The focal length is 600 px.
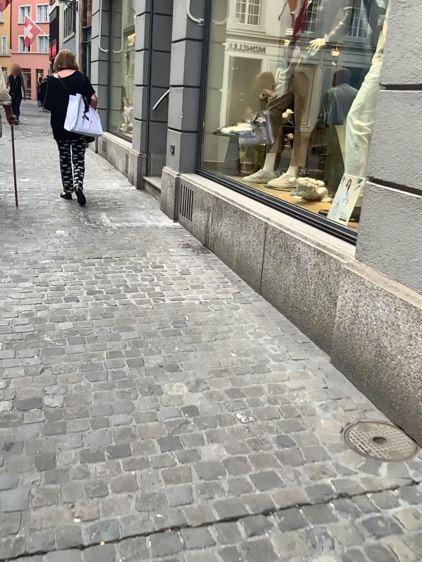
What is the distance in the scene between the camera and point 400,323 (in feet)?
8.05

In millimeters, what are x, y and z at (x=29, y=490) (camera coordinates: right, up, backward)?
(-586, -677, -1992)

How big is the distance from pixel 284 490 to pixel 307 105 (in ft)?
11.9

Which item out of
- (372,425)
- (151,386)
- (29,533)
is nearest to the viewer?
(29,533)

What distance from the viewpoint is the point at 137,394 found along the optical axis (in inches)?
104

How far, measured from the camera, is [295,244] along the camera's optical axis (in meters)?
3.43

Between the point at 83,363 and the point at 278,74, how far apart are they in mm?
3092

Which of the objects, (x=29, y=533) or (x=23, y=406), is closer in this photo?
(x=29, y=533)

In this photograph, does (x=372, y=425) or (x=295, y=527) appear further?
(x=372, y=425)

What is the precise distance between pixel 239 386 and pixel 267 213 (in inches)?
59.0

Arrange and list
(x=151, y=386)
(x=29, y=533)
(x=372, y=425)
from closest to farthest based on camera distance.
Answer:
(x=29, y=533) → (x=372, y=425) → (x=151, y=386)

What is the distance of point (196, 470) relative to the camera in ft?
7.02

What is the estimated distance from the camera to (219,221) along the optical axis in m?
4.57

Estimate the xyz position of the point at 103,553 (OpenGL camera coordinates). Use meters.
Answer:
(-0.31, -0.77, -1.76)

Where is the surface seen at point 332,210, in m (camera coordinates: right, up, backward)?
(0.74, 0.43, -3.62)

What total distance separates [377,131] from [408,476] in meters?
1.45

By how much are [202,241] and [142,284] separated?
1.08 m

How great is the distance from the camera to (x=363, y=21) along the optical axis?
389 centimetres

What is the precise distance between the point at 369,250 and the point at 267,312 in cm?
105

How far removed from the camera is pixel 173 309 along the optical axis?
3603 millimetres

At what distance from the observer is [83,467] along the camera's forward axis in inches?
83.5

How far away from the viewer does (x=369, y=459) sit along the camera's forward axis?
2262mm
